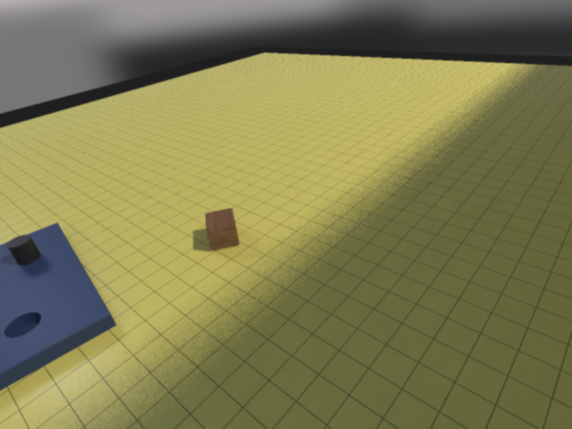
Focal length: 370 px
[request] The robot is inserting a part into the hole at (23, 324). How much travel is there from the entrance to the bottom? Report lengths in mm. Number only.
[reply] 8
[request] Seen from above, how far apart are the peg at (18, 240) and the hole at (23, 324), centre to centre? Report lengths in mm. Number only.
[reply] 71
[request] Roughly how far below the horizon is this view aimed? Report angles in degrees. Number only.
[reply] 32
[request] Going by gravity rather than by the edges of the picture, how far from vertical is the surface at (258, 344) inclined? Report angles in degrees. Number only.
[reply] 90
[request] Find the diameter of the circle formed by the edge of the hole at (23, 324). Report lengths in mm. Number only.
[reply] 18
